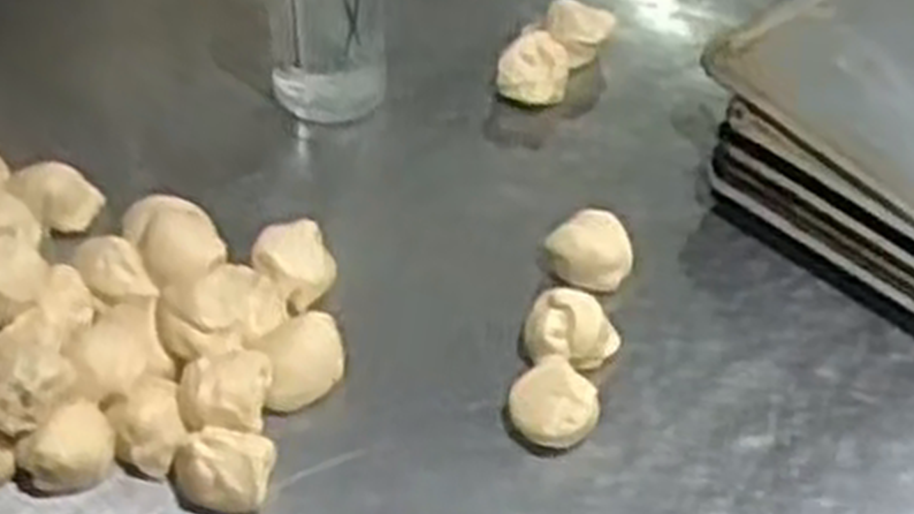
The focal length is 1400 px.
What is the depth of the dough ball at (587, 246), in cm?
77.7
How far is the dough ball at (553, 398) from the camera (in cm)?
69.6
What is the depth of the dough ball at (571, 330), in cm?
73.0
